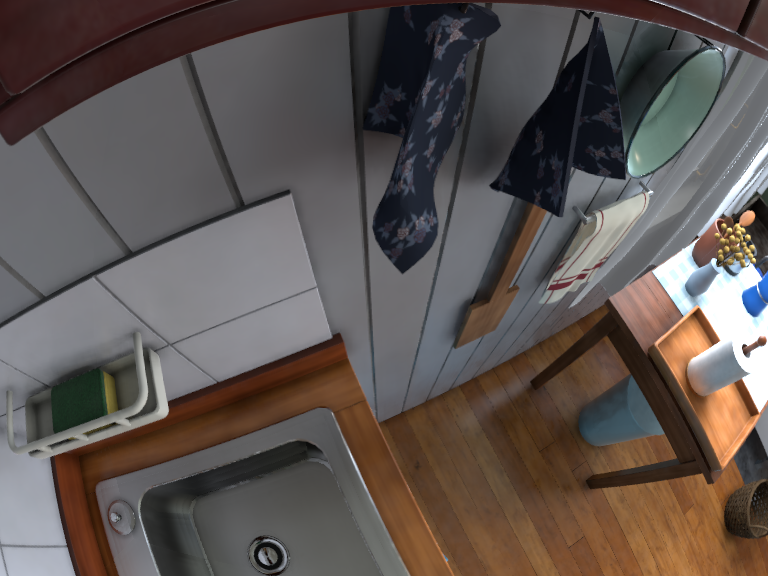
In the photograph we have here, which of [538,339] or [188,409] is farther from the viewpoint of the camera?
[538,339]

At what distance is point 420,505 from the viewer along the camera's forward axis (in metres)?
1.275

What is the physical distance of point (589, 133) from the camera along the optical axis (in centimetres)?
29.3

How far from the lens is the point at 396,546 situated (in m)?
0.474

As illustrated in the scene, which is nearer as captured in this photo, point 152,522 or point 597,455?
point 152,522

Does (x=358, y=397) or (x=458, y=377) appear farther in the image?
(x=458, y=377)

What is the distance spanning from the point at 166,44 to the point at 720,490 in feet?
7.887

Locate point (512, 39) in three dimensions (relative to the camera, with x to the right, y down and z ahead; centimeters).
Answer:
(11.2, -21.6, 25.9)

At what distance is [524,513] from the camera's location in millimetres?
1240

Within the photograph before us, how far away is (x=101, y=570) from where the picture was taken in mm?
388

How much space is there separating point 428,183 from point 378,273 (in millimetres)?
230

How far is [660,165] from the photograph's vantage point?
0.465m

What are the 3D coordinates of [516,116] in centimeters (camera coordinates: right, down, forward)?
(14.0, -18.1, 34.5)

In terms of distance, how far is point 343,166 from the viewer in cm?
31.3

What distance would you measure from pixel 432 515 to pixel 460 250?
3.901 feet

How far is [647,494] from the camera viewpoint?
4.005 feet

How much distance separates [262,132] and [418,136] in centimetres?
11.6

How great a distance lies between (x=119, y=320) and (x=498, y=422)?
57.45 inches

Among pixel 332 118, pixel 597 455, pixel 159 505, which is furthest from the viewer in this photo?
pixel 597 455

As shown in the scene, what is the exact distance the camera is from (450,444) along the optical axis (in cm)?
140.2

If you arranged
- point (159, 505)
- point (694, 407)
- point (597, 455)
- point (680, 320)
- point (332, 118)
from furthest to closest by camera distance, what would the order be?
1. point (597, 455)
2. point (680, 320)
3. point (694, 407)
4. point (159, 505)
5. point (332, 118)

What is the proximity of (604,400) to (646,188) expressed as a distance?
0.953 meters

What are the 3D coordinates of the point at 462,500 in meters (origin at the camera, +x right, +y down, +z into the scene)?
(0.311, 0.843, 1.282)
